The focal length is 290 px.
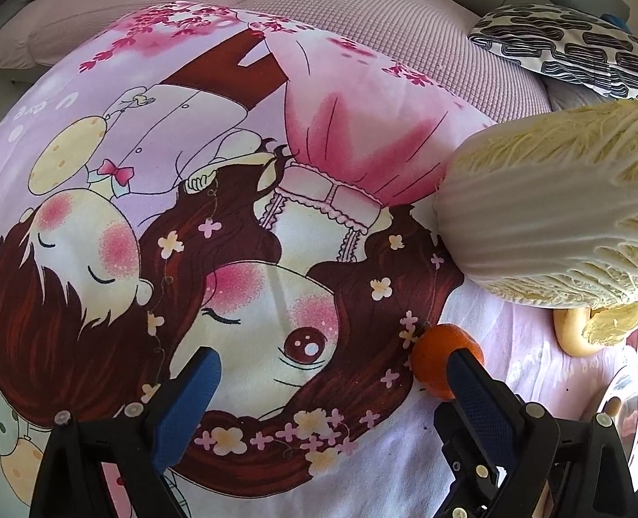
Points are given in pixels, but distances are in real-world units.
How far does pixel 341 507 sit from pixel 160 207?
0.615ft

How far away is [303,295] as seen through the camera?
0.141 m

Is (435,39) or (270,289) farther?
(435,39)

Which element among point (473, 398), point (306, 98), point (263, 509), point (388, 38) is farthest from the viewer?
point (388, 38)

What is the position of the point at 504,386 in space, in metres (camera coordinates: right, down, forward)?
(0.064, 0.044, 0.076)

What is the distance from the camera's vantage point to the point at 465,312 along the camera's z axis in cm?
16.0

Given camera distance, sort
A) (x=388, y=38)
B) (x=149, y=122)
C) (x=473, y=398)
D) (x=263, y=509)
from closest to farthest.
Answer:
(x=473, y=398) < (x=263, y=509) < (x=149, y=122) < (x=388, y=38)

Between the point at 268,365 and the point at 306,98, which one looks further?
the point at 306,98

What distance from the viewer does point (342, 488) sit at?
0.114 m

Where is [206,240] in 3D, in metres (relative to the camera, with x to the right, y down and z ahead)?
(-0.057, -0.010, 0.135)

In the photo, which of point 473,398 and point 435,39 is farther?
point 435,39

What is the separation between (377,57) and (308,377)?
0.287 metres

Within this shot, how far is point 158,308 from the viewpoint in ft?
0.406

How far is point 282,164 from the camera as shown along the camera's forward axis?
156 mm

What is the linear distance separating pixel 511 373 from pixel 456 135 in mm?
197

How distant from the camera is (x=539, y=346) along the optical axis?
16.1cm

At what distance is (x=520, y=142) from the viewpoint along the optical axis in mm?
98

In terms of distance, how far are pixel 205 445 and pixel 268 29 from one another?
1.092ft

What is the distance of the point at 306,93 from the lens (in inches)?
7.29

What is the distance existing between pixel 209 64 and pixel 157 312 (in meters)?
0.186

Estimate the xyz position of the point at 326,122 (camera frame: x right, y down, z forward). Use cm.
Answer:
(0.5, -9.4, 17.9)

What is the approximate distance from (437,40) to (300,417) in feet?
1.429

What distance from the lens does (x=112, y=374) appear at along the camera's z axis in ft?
0.359
